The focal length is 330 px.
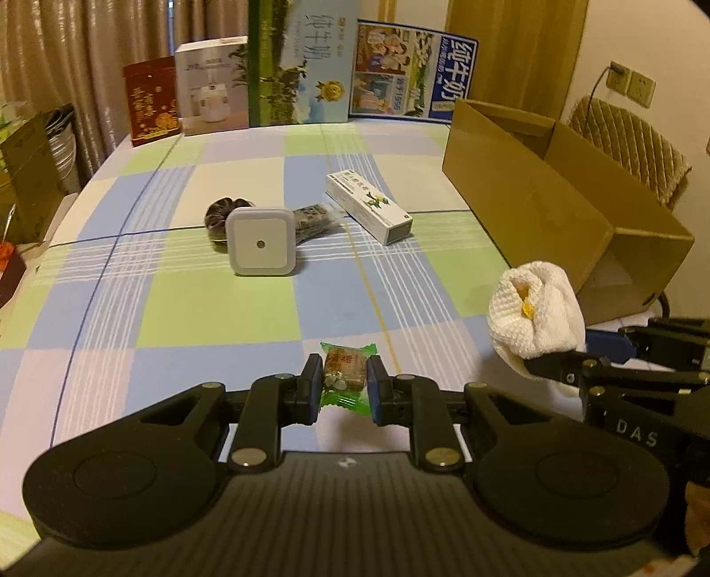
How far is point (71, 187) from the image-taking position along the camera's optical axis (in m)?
1.065

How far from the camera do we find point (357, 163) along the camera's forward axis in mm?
503

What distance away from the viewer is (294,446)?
0.201 m

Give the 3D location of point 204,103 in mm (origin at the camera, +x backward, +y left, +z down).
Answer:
(-518, 268, -335)

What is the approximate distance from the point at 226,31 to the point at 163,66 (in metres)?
0.925

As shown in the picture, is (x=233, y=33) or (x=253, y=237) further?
(x=233, y=33)

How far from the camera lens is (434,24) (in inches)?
25.35

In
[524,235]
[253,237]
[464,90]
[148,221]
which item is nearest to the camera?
[253,237]

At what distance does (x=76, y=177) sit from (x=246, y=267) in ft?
4.854

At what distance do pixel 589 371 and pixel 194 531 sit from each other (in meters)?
0.160

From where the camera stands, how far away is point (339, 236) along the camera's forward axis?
0.368 m

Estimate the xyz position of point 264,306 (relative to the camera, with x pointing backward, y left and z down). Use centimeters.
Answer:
(-28.8, 7.3, 2.3)

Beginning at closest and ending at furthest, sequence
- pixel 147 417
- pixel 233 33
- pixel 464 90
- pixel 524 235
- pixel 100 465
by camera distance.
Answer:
1. pixel 100 465
2. pixel 147 417
3. pixel 524 235
4. pixel 464 90
5. pixel 233 33

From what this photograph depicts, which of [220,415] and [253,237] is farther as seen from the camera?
[253,237]

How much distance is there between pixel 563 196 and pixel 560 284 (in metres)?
0.139

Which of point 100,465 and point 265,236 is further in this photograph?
point 265,236

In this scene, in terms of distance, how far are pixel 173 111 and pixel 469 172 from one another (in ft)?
1.806

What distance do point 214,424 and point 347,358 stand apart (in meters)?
0.075

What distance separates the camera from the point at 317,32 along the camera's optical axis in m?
0.477

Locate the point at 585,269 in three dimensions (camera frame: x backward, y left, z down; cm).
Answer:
(-23.1, -20.5, -1.0)

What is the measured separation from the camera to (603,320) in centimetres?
29.3

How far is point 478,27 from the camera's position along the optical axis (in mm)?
604

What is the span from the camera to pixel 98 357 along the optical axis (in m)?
0.225
